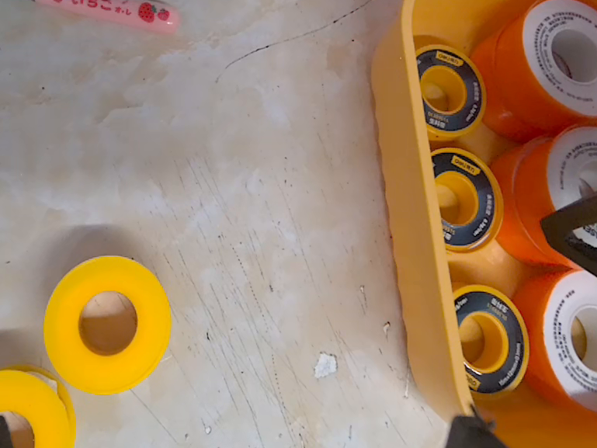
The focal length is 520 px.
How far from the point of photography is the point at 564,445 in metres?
0.28

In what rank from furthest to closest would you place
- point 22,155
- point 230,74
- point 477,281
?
point 477,281 > point 230,74 > point 22,155

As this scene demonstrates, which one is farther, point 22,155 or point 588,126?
point 588,126

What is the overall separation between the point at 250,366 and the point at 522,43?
0.22 metres

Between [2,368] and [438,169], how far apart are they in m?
0.24

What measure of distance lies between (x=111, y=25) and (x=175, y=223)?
0.11 m

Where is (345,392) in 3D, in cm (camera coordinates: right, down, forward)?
(2.1, 7.9, 28.9)

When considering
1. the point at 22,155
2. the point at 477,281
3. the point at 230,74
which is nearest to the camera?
the point at 22,155

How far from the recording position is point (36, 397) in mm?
219

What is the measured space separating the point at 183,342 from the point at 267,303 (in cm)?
4.7

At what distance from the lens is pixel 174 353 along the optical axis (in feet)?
0.86

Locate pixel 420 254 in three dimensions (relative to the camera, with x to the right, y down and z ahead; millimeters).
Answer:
(55, 11, 262)

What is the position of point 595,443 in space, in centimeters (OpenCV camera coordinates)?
(13.7, 9.5, 28.9)

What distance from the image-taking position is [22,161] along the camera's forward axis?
24.9 centimetres

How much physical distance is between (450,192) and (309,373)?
0.411 feet

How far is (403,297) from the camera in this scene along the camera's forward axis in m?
0.30

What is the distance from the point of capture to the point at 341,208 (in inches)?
11.91

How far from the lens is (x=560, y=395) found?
302 mm

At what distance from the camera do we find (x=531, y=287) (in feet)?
1.04

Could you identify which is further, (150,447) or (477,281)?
(477,281)

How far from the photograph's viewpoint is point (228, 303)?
0.28 meters

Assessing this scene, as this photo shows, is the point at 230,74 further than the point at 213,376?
Yes

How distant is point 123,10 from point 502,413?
0.28 m
